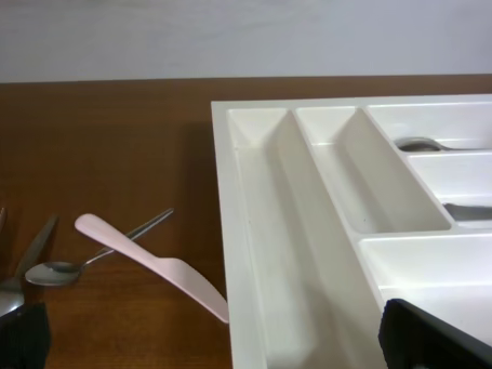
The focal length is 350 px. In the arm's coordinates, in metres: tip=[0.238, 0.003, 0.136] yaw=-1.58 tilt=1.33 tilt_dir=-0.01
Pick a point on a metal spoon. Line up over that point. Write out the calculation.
Metal spoon: at (58, 274)
Where the gripper would land: below the image
Offset right in the image ~ -0.126 m
Offset up in the image ~ 0.123 m
Image right, in the arm's axes = (cos(yaw), sin(yaw)) = (cos(-1.58), sin(-1.58)) = (-0.009, -1.000)
Image up, in the arm's axes = (-sin(yaw), cos(yaw)) = (1.000, -0.009)
Move = offset right * image right + offset up * image up = -0.126 * (-0.009, -1.000) + 0.123 * (1.000, -0.009) = (0.124, 0.125) m
Target = tip + move = (0.238, 0.003) + (0.124, 0.125) = (0.362, 0.128) m
Distance to move = sqrt(0.124**2 + 0.125**2) = 0.176 m
Lined up before moving (within 0.02 m)? 0.176 >= 0.02, so no
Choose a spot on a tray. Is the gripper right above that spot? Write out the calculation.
Tray: at (344, 238)
Where the gripper would land: below the image
Offset right in the image ~ 0.096 m
Offset up in the image ~ 0.128 m
Image right, in the arm's axes = (cos(yaw), sin(yaw)) = (cos(-1.58), sin(-1.58)) = (-0.009, -1.000)
Image up, in the arm's axes = (-sin(yaw), cos(yaw)) = (1.000, -0.009)
Move = offset right * image right + offset up * image up = 0.096 * (-0.009, -1.000) + 0.128 * (1.000, -0.009) = (0.127, -0.097) m
Target = tip + move = (0.238, 0.003) + (0.127, -0.097) = (0.365, -0.094) m
Distance to move = sqrt(0.127**2 + (-0.097)**2) = 0.160 m
Lined up (within 0.02 m)? 0.160 >= 0.02, so no
